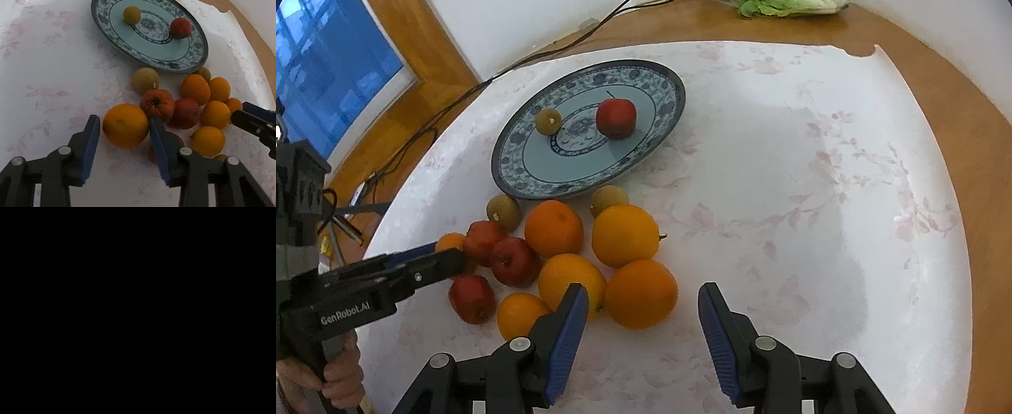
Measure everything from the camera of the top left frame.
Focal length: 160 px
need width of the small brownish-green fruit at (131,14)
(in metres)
Around 0.022 metres, I'd say.

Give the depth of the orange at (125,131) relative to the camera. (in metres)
Estimated at 0.106 metres.

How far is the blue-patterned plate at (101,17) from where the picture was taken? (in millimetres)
187 millimetres, roughly.

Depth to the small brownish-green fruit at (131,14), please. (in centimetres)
Close to 19.0 centimetres.

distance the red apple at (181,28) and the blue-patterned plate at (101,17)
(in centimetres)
Looks like 10.6 centimetres.

